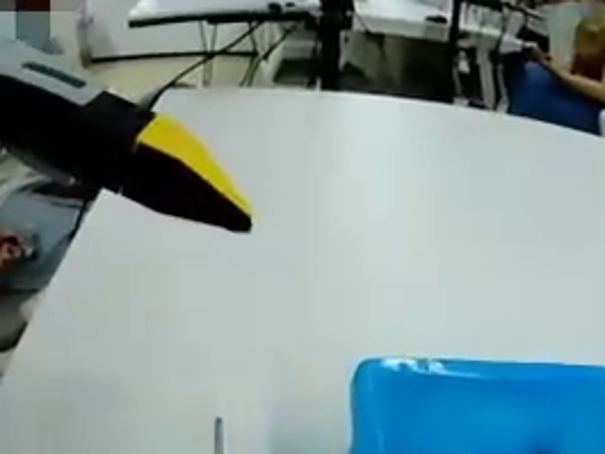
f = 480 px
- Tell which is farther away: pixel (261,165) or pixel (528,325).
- Pixel (261,165) is farther.
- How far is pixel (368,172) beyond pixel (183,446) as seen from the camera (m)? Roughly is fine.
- Something like 0.25 meters.
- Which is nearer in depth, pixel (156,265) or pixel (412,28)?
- It's pixel (156,265).
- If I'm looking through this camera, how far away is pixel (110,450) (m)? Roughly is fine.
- The camera is 0.17 meters from pixel (110,450).
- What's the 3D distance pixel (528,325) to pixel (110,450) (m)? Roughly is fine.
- About 0.24 meters, straight-line.
